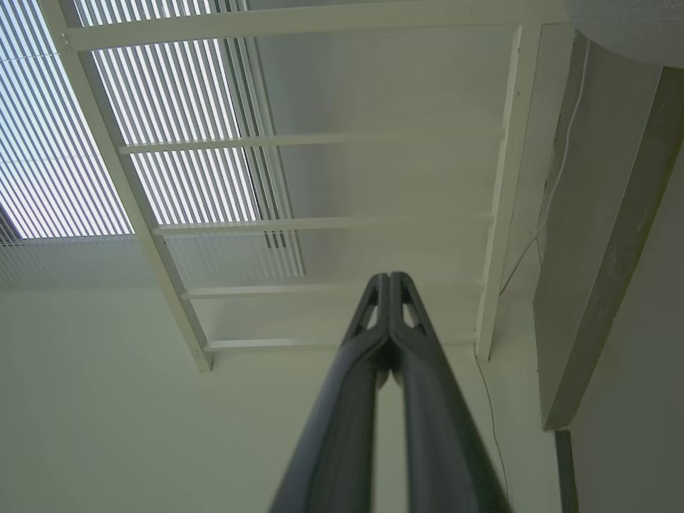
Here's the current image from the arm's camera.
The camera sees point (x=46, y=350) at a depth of 116 cm.
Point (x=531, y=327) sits 97 cm from the camera.
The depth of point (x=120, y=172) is 79 cm.
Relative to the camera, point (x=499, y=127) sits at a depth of 66 cm.
